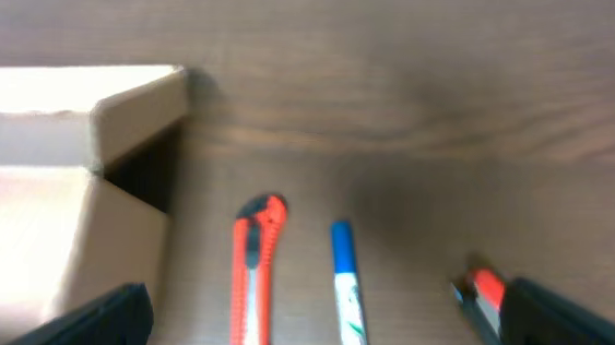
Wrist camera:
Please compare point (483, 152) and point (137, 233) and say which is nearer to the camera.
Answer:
point (137, 233)
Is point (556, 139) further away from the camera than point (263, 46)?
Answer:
no
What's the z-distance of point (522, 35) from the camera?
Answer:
331mm
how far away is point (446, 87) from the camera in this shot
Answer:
317mm
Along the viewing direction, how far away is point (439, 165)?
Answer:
291mm
